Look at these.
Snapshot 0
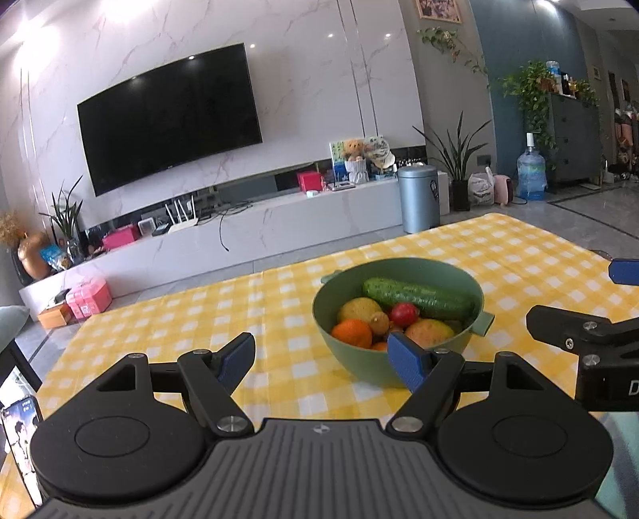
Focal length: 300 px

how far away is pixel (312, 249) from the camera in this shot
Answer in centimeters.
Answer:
180.2
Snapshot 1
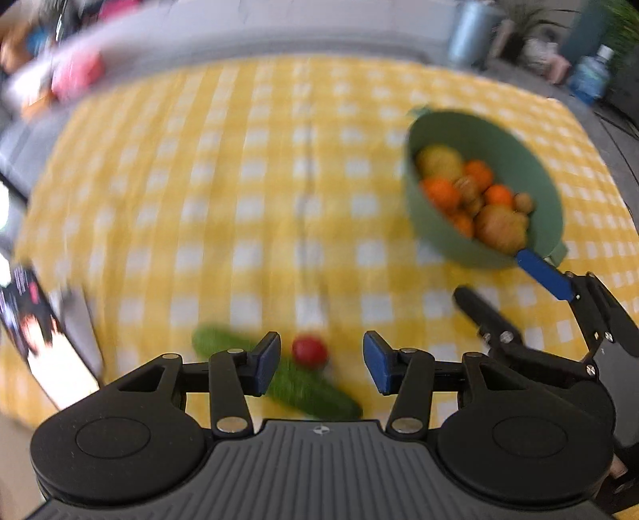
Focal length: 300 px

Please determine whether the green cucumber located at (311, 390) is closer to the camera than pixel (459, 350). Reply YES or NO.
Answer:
YES
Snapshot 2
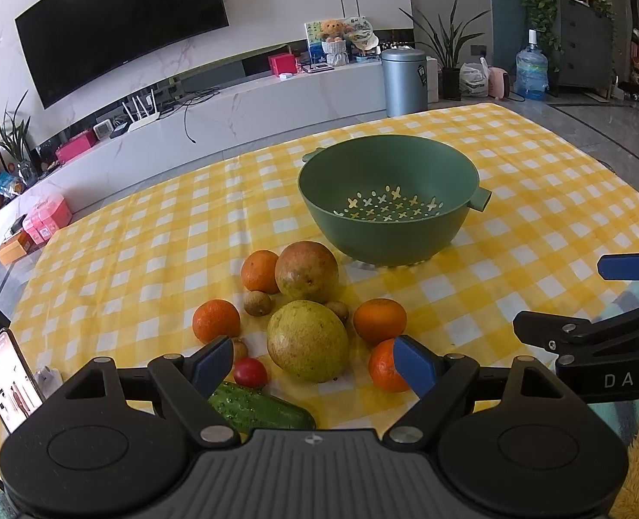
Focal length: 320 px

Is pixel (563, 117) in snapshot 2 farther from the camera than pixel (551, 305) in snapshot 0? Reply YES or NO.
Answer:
YES
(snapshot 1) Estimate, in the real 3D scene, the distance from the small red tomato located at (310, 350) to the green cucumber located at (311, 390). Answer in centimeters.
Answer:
3.4
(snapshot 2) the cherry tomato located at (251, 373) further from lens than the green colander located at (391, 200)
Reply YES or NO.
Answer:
NO
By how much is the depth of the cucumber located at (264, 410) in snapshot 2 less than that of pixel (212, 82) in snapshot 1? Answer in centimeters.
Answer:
18.5
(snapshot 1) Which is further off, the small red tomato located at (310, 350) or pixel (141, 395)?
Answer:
small red tomato located at (310, 350)
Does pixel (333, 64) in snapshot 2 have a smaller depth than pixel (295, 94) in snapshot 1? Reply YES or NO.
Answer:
NO
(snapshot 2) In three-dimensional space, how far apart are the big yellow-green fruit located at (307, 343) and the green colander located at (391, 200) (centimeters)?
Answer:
26.4
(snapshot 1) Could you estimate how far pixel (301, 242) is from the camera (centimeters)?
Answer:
29.4
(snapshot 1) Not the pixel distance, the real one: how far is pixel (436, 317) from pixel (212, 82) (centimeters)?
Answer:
47.3
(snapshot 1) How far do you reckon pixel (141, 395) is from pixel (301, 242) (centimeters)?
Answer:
23.9
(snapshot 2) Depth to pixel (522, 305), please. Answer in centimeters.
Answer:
27.3
